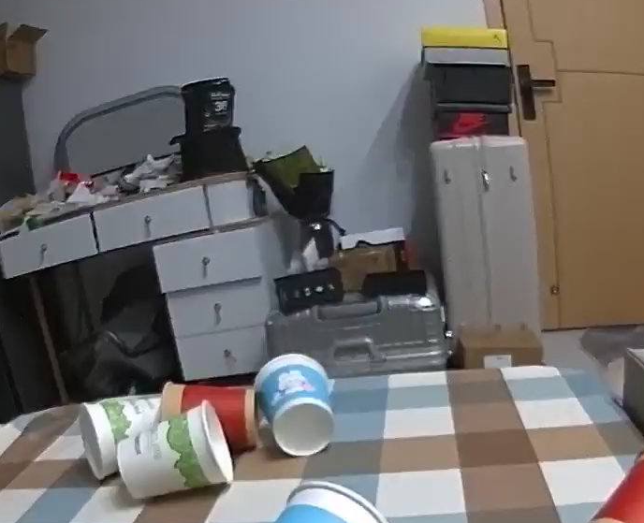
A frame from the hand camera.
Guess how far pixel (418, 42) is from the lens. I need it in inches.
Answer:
81.1
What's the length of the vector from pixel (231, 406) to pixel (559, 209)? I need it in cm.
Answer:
190.0
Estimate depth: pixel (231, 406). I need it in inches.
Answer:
19.7
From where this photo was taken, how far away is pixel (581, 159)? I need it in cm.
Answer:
204.8
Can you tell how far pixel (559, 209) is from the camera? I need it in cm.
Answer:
209.1
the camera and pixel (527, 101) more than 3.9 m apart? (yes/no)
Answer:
no
